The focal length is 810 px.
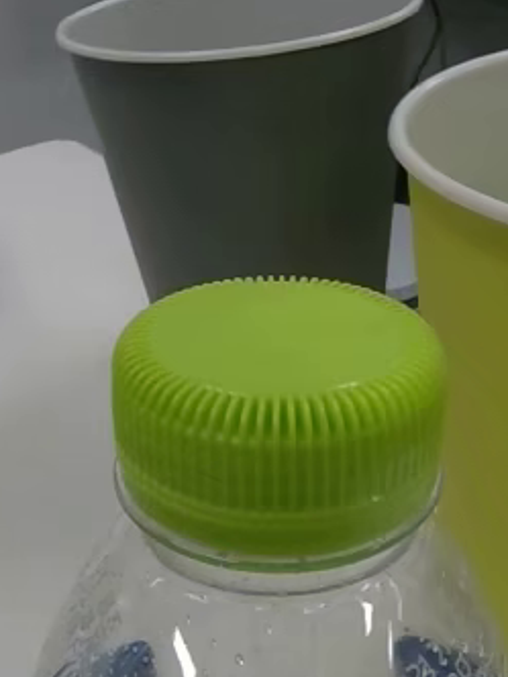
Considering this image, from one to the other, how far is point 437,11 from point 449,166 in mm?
2347

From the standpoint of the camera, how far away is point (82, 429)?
0.540 meters

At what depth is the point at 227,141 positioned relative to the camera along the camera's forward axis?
42.2 centimetres

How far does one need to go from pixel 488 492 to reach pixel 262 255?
0.219 metres

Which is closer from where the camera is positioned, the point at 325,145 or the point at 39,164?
the point at 325,145

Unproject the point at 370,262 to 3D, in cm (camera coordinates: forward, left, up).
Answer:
(50.6, -7.3, 4.7)

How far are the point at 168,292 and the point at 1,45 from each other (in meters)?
1.540

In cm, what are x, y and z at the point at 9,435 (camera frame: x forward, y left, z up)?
(54.1, 16.4, -6.6)

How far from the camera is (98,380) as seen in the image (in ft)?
1.924

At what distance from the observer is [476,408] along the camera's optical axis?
27.4 cm

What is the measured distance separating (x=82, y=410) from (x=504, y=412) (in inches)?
14.06

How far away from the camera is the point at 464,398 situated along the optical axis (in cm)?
27.9

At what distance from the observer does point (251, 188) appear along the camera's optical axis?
1.440 ft

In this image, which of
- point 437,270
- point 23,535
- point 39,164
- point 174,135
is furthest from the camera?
point 39,164

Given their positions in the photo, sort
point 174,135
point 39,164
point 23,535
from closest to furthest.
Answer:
1. point 174,135
2. point 23,535
3. point 39,164

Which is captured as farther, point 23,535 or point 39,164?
point 39,164

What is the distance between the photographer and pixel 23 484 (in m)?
0.496

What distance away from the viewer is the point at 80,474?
500 mm

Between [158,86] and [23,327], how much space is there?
0.310 m

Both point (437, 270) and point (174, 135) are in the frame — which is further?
point (174, 135)

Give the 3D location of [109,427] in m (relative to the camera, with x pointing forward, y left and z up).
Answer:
(0.536, 0.096, -0.060)

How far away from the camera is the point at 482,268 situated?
239 millimetres

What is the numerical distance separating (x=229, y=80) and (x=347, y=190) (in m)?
0.094
